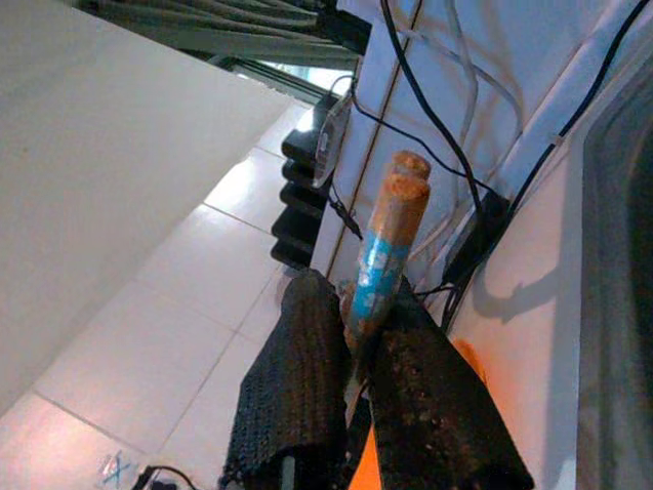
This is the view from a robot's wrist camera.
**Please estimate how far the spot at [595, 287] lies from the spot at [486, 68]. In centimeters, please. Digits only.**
27.0

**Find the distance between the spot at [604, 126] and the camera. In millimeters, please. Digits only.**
345

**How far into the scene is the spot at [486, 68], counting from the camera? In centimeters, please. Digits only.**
42.3

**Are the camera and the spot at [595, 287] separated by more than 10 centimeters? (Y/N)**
Y

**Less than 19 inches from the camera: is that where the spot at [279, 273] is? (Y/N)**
N

